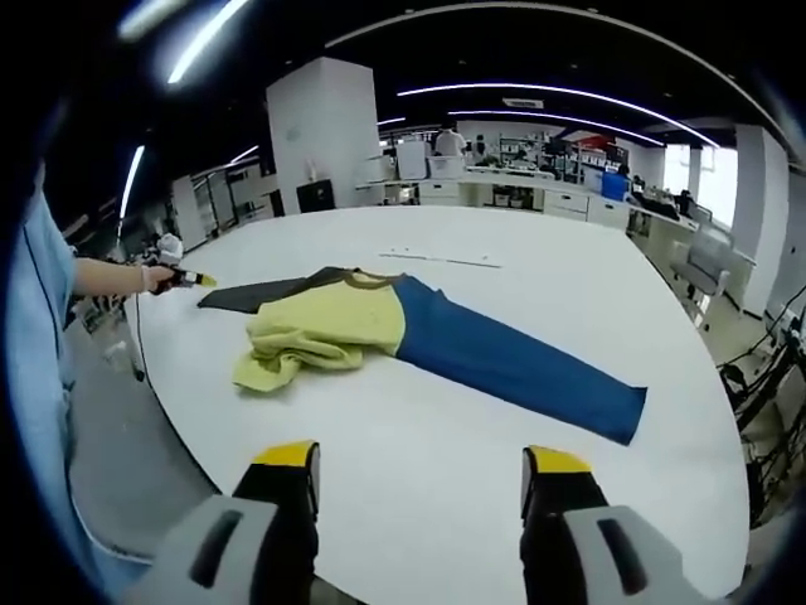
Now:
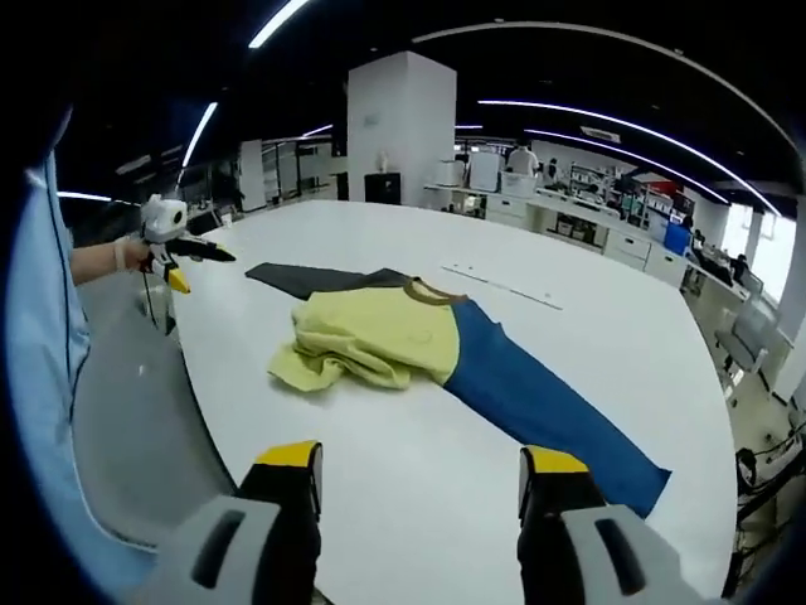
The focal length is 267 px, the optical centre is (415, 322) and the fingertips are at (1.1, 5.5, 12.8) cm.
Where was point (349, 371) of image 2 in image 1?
[305, 363]
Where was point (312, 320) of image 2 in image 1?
[263, 326]
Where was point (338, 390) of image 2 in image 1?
[298, 383]
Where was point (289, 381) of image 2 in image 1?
[252, 386]
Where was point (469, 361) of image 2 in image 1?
[416, 329]
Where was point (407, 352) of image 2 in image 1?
[355, 333]
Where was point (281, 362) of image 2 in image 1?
[243, 371]
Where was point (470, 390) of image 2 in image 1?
[423, 354]
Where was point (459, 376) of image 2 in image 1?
[408, 344]
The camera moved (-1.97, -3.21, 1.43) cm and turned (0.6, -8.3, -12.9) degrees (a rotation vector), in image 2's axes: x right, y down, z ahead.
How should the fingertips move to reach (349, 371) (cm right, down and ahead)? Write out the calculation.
Same point in image 1: (305, 363)
Lens distortion: small
Without the rotation = (305, 363) rotated by (-0.6, 8.3, 12.9) degrees = (341, 344)
Disparity in y = 344 - 371 = -27 px
Pixels from centre = 344 - 322 = 22 px
Depth = (focal length × move down - pixels from centre × move ahead) / disparity = (267 × (-3.21) - 22 × 1.43) / (-27) = (-857.07 - 31.46) / (-27) = -888.53 / (-27) = 32.9 cm
Right of the camera ≈ -8.5 cm
Down from the camera ≈ 6.2 cm
From the fingertips = (right, down, depth) - fingertips = (-8.5, 6.2, 32.9) - (1.1, 5.5, 12.8) = (-9.6, 0.7, 20.1) cm
If I closed now, would that point be between the fingertips? no
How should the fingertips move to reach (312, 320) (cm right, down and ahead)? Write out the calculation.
Same point in image 1: (263, 326)
Lens distortion: too large to triangulate
Estimated depth ≈ 33.2 cm
Right of the camera ≈ -13.5 cm
Down from the camera ≈ -0.3 cm
From the fingertips = (right, down, depth) - fingertips = (-13.5, -0.3, 33.2) - (1.1, 5.5, 12.8) = (-14.6, -5.8, 20.4) cm
If I closed now, would that point be between the fingertips? no
